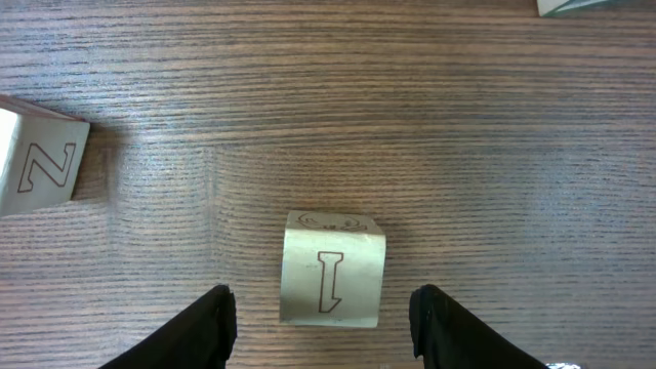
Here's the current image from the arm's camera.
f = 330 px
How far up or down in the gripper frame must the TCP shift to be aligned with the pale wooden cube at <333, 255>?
1.1 centimeters up.
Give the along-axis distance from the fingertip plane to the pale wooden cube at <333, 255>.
About 0.8 centimeters.
